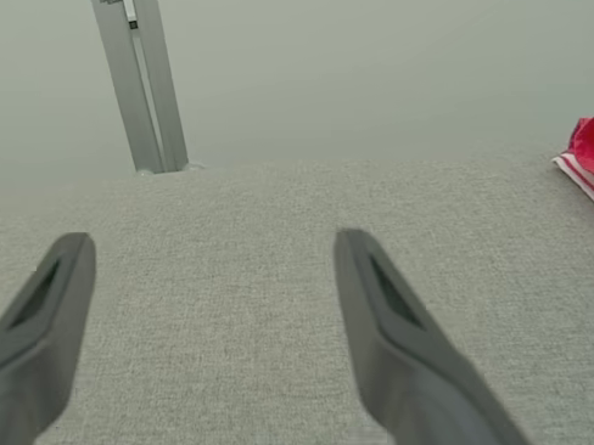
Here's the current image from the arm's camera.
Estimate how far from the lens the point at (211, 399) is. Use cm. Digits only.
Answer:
26.6
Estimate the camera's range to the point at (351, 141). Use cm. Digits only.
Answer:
80.3
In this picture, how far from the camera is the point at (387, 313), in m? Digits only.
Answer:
0.094
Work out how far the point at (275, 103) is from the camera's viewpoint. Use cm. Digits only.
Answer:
77.8
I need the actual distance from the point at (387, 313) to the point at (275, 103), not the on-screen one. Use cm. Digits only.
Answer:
70.6
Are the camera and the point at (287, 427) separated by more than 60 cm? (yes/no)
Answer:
No
